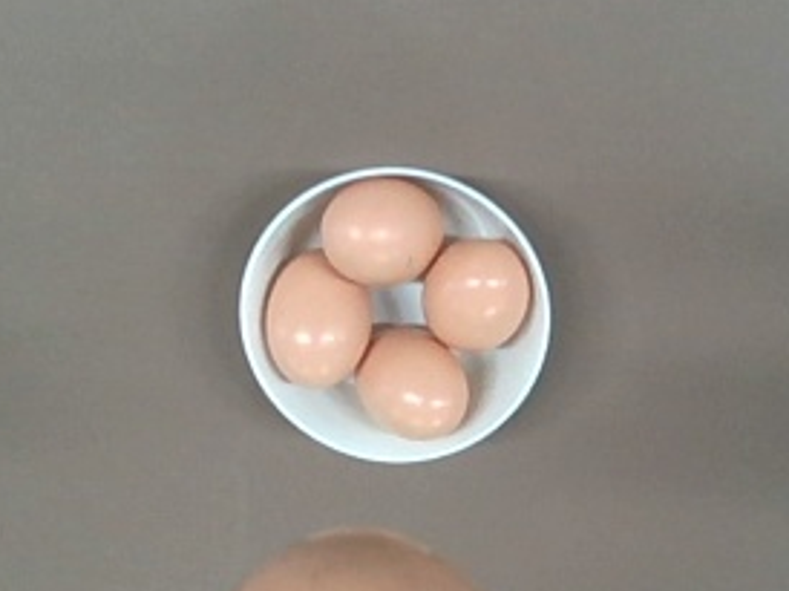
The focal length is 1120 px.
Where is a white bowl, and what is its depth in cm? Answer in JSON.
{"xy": [326, 413], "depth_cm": 44.7}
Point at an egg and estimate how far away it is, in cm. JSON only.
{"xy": [384, 226], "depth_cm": 40.9}
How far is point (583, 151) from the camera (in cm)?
44.7
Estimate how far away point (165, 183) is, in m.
0.456
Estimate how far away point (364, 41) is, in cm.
43.3
